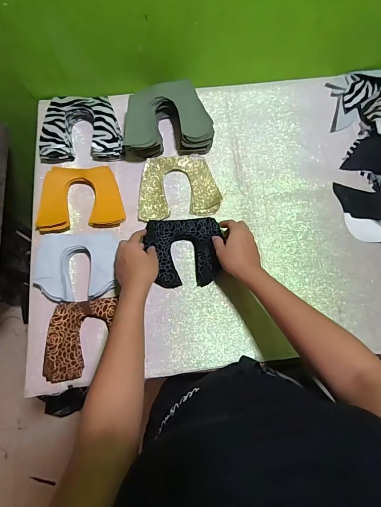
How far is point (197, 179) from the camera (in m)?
0.65
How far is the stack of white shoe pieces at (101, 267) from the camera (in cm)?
59.1
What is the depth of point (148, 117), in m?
0.61
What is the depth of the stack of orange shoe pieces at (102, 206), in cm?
62.7
